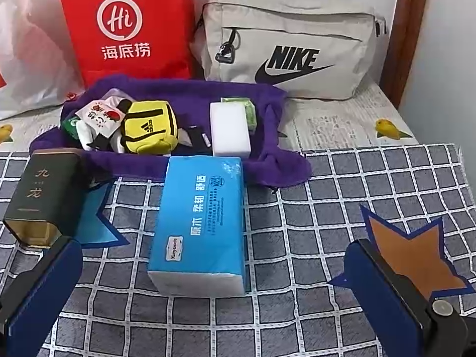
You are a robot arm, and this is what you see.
Q: A laser rangefinder at the camera fires one pulse that strikes both the white sponge and the blue tissue pack. Does the reflection off the white sponge come back later?
(A) yes
(B) no
A: A
Q: To focus on the white sponge instead of the blue tissue pack, should a photographer set the lens farther or nearer?
(A) farther
(B) nearer
A: A
Q: Would a line sliding down from the top of the photo reach the white sponge before the blue tissue pack?
(A) no
(B) yes
A: B
